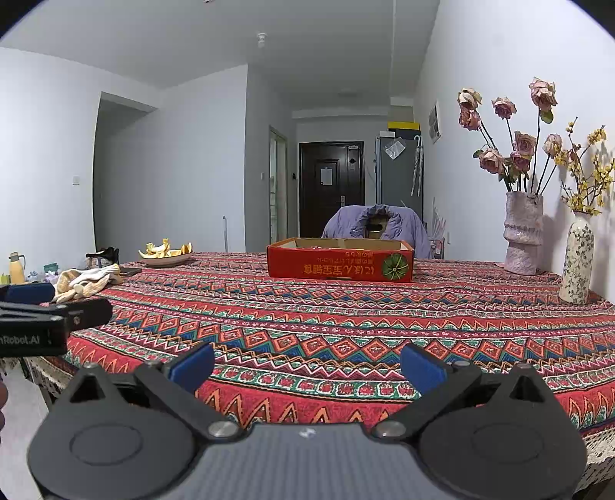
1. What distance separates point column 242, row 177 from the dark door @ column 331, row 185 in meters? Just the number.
2.28
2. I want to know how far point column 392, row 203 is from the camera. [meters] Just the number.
3.17
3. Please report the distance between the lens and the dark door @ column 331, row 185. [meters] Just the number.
4.90
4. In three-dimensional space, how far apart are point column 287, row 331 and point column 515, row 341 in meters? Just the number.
0.31
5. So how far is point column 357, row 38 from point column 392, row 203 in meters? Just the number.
1.94
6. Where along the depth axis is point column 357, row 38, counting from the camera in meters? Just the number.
2.12
